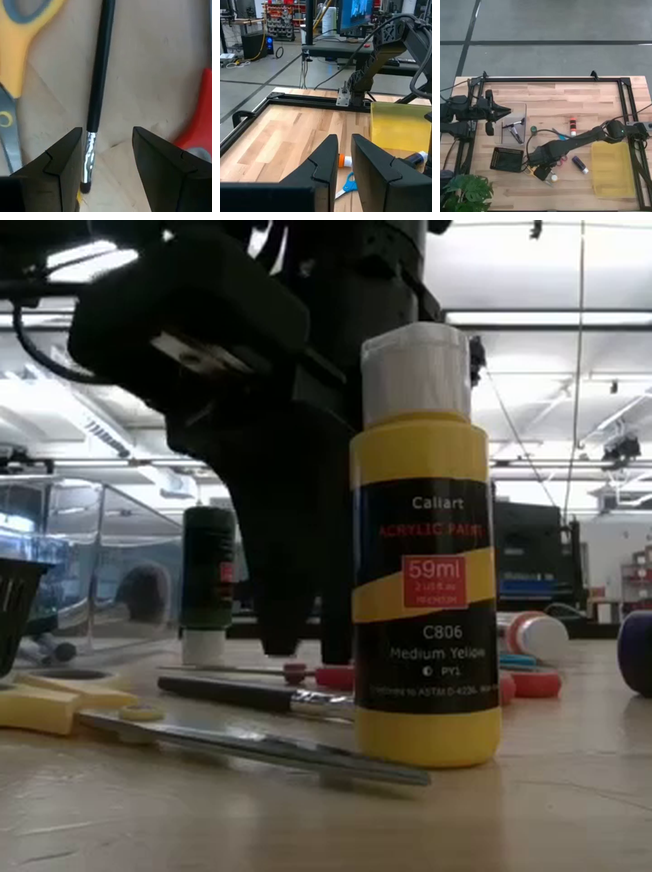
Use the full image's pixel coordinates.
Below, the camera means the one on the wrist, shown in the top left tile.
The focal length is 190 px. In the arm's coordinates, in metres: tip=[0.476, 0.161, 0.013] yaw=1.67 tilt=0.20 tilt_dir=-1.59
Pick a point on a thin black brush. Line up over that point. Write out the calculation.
Thin black brush: at (100, 70)
Where the gripper would land: (114, 126)
Error right in the image: about -0.010 m
Error up in the image: about 0.035 m
Image right, in the arm's axes = (cos(yaw), sin(yaw)) = (cos(1.67), sin(1.67)) = (-0.099, 0.995)
Image up, in the arm's axes = (-sin(yaw), cos(yaw)) = (-0.995, -0.099)
Move = error right * image right + error up * image up = -0.010 * (-0.099, 0.995) + 0.035 * (-0.995, -0.099) = (-0.034, -0.013) m
Goal = tip + move = (0.476, 0.161) + (-0.034, -0.013) = (0.442, 0.148) m
Distance to move = sqrt((-0.034)^2 + (-0.013)^2) = 0.036 m
Lined up before the move (within 0.02 m)? 0.036 >= 0.02, so no
